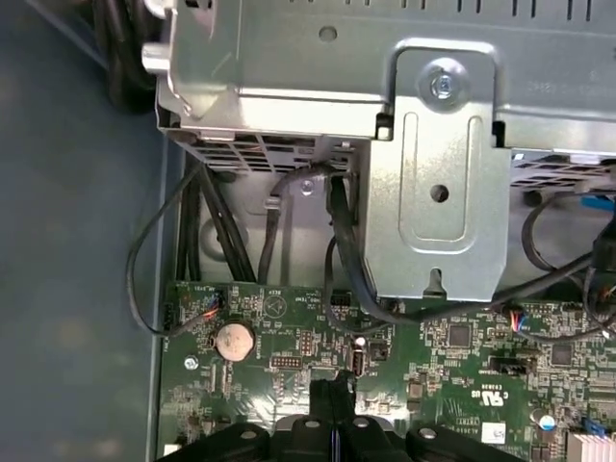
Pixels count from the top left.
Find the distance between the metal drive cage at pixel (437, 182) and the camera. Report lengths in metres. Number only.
0.129
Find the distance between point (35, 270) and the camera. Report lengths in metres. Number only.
0.110
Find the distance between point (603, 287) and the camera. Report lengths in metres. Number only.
0.213
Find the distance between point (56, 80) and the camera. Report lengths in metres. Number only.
0.118
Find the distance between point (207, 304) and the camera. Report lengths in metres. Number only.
0.211
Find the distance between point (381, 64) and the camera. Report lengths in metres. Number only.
0.129
